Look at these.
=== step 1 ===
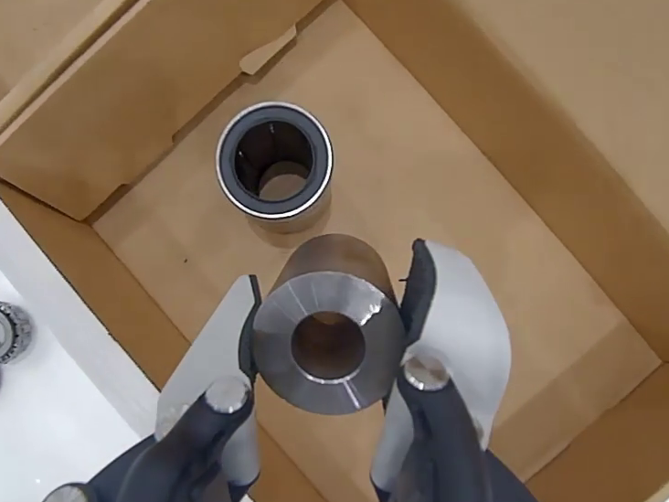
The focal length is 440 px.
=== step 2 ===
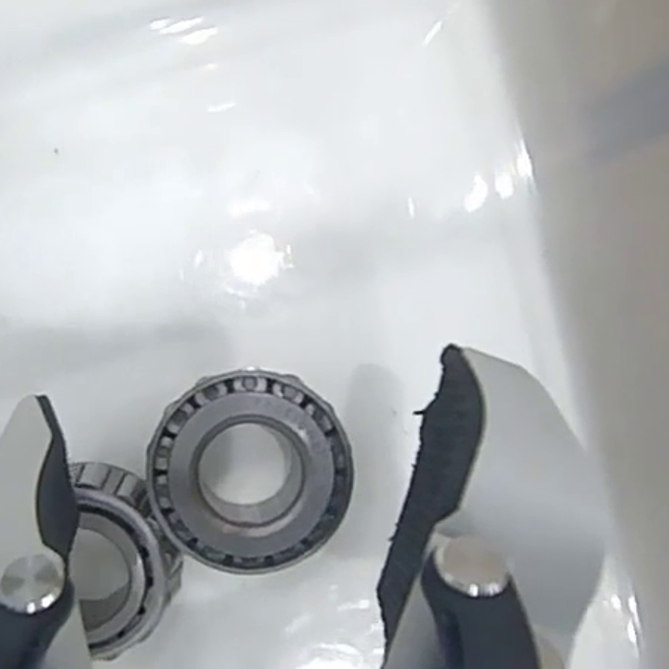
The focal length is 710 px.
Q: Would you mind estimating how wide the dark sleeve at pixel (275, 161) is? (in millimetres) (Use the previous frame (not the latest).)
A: 51 mm
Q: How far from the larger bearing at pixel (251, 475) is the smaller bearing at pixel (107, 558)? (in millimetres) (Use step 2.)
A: 31 mm
